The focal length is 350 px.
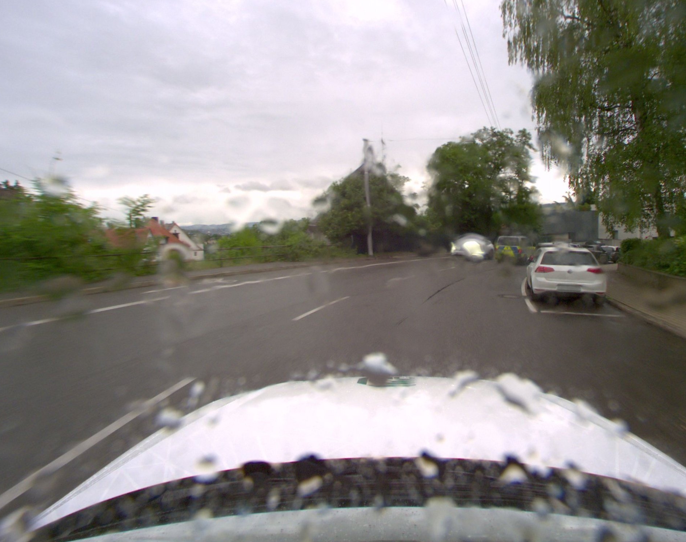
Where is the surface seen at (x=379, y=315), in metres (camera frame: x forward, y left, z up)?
(7.35, -0.81, -0.89)

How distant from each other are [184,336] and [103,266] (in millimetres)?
8695

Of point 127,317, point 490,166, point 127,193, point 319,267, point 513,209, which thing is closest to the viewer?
point 127,317

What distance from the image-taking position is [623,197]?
12.4 meters

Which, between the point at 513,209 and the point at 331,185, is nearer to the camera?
the point at 331,185

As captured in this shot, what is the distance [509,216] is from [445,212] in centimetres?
750

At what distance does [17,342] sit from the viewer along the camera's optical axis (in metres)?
5.83

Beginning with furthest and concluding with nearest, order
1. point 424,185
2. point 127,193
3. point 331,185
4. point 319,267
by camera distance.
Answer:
point 424,185
point 331,185
point 319,267
point 127,193

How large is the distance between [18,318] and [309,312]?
5271 millimetres

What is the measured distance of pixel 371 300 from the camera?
9261 millimetres

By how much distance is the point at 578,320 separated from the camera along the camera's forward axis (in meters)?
8.13

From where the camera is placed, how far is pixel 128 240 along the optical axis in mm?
13943

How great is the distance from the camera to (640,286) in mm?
9998

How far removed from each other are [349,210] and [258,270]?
37.9 feet

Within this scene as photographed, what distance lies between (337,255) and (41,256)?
15.0 m

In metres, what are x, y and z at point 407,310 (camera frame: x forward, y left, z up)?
(7.92, -1.50, -0.87)

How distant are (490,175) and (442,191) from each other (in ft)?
19.5

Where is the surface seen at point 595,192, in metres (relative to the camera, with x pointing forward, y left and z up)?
(15.48, -12.23, 3.69)

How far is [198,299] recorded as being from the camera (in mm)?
9409

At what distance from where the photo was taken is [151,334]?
6053 mm

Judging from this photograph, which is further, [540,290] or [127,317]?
[540,290]

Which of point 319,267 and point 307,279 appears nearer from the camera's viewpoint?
point 307,279

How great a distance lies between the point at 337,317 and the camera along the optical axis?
7.19 metres
